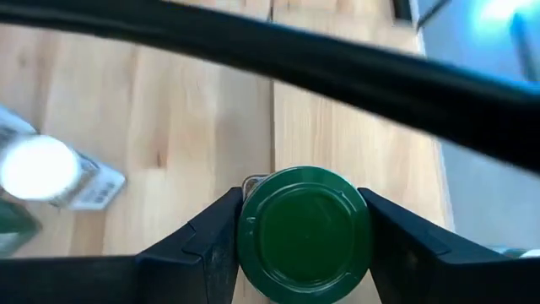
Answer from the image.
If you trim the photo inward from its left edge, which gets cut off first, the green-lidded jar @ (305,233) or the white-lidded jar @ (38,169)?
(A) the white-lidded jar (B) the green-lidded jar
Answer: A
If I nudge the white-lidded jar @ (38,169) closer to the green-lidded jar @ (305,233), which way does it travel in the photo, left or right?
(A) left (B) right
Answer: B
